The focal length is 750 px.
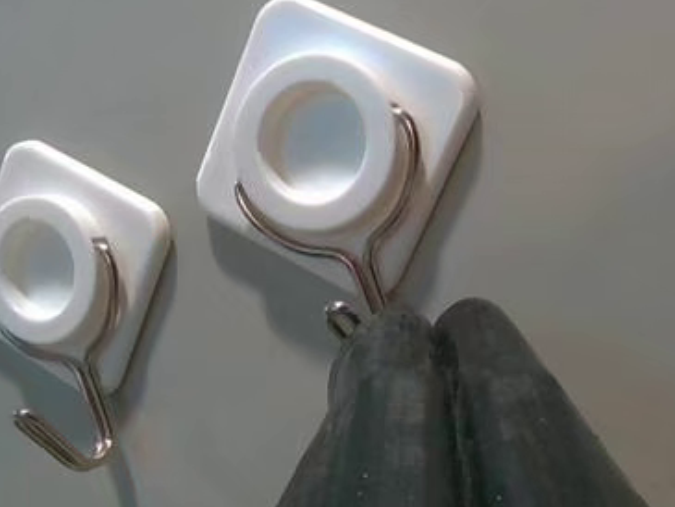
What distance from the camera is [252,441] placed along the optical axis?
0.492 feet

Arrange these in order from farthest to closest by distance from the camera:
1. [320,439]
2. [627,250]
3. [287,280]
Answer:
1. [287,280]
2. [627,250]
3. [320,439]

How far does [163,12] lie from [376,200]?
63mm

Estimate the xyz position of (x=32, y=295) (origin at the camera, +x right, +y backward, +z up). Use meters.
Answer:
(-0.060, -0.156, -0.008)

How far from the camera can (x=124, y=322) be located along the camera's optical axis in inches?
6.00

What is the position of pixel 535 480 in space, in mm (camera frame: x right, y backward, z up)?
(16, -62, -19)

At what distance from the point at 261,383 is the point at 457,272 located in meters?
0.044

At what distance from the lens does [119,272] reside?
150 millimetres

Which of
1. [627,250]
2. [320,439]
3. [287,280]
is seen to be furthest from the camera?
[287,280]

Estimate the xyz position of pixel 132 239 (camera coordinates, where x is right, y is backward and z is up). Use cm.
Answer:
(-3.8, -14.8, 0.3)

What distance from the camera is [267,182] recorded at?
0.128m

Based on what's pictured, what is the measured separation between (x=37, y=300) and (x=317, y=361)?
5.7cm

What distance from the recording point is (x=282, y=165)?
131mm

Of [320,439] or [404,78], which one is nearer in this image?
[320,439]

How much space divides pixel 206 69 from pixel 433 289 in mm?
60

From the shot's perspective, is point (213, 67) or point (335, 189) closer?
point (335, 189)

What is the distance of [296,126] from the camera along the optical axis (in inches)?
5.14

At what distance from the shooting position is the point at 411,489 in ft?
0.202

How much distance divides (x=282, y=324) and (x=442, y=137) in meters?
0.047

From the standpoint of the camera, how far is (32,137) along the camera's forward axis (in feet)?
0.559

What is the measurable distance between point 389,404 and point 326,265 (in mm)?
69

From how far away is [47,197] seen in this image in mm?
151

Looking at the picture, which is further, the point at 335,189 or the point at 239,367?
the point at 239,367
